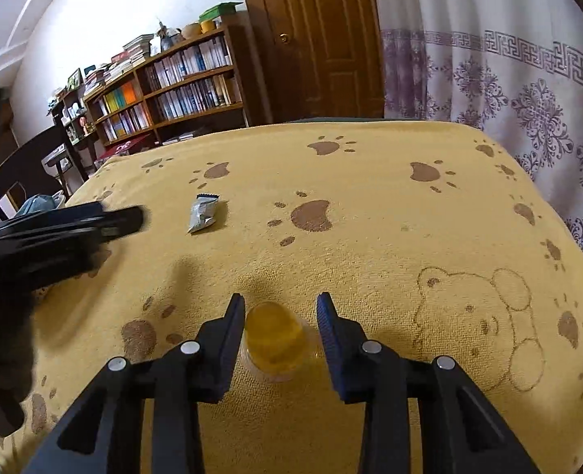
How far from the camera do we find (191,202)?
274 millimetres

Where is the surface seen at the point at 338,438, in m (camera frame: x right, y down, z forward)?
(0.025, 0.103, 0.096)

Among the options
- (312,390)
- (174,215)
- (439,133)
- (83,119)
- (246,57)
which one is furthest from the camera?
(83,119)

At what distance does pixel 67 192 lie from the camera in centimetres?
223.9

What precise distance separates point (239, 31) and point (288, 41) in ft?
1.029

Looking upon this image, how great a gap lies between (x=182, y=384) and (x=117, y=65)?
2.198 metres

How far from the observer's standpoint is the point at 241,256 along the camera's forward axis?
0.654 feet

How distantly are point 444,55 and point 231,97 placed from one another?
1238 mm

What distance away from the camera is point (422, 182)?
232 millimetres

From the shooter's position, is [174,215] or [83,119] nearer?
[174,215]

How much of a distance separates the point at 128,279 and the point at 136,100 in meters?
1.963

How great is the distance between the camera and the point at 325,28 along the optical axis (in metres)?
1.100

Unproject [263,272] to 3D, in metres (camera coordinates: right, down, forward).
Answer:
(-0.021, 0.026, 0.184)

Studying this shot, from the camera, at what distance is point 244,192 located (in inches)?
10.50

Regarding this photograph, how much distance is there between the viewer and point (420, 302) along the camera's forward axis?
0.144 metres

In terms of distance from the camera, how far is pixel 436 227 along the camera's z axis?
0.187m

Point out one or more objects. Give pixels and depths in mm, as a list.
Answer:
- translucent yellow jelly cup [275,341]: 115 mm

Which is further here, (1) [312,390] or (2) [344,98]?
(2) [344,98]
